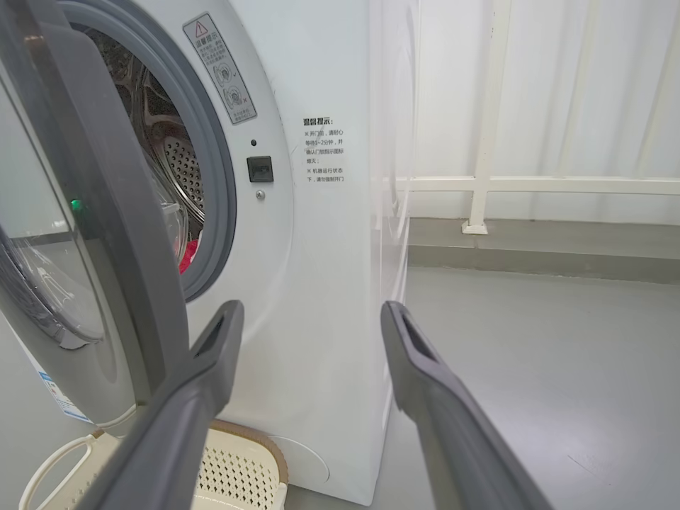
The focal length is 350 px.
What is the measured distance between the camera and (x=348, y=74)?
0.719 feet

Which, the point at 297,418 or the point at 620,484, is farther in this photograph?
the point at 620,484

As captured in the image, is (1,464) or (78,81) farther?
(1,464)

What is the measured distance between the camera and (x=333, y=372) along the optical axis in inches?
13.31

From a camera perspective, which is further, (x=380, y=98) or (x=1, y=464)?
(x=1, y=464)

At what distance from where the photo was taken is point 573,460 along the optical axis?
1.705ft

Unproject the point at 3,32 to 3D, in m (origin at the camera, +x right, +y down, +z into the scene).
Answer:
(-0.127, -0.085, 0.111)

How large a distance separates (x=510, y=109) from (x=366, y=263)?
88.9 centimetres

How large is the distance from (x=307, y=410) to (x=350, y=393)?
0.06m

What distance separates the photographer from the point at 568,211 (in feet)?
3.49

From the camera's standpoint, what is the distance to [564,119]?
93.6 centimetres

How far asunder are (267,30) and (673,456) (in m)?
0.74

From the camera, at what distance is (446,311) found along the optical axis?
846mm

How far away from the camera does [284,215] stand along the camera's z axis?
292 mm

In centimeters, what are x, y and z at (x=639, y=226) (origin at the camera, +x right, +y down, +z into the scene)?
(82.9, -8.0, 102.9)

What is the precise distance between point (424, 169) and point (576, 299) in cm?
49.8

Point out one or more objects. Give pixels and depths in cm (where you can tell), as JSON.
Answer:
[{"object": "white railing", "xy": [557, 185], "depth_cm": 95.4}, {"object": "washing machine", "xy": [309, 283], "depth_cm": 29.7}, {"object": "steel drum", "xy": [180, 163]}]

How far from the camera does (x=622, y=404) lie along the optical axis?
0.60 meters
